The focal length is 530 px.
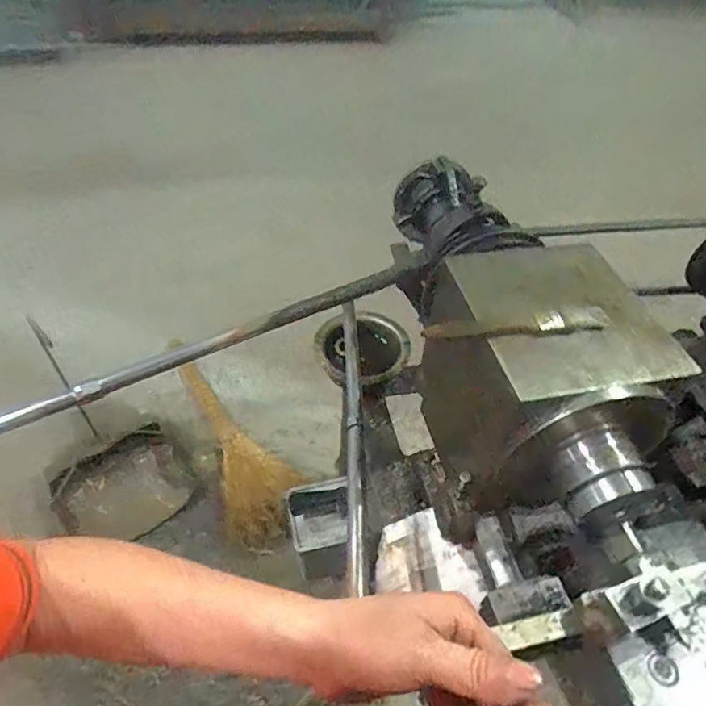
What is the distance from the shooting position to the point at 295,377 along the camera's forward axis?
171.4 cm

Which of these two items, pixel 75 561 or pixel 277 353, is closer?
pixel 75 561

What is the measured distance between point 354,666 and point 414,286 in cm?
41.3

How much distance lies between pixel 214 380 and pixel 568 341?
1.424 m

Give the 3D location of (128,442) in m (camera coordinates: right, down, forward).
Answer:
(-0.605, 0.241, 1.441)

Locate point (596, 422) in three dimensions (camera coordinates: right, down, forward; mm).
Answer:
(189, 54, 410)

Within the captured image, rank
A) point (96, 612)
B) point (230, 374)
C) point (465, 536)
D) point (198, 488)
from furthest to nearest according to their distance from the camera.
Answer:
point (230, 374) > point (198, 488) > point (465, 536) > point (96, 612)

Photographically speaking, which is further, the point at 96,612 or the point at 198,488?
the point at 198,488

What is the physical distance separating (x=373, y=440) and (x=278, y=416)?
99.9 centimetres

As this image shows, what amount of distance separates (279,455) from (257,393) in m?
0.281

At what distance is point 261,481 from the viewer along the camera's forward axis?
1.465m

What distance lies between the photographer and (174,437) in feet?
4.846

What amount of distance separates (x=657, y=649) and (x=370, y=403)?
1.521ft

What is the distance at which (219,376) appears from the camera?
1.702m

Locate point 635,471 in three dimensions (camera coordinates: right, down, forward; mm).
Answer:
(212, 89, 396)

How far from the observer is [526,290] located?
496mm

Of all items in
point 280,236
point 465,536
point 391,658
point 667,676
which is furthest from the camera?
point 280,236

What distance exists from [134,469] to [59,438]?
203 millimetres

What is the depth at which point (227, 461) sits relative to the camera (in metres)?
1.446

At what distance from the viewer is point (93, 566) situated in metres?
0.341

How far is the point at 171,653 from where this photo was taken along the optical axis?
320 millimetres

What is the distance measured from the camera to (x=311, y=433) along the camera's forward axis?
1.540 m

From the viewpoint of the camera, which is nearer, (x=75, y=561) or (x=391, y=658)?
(x=391, y=658)
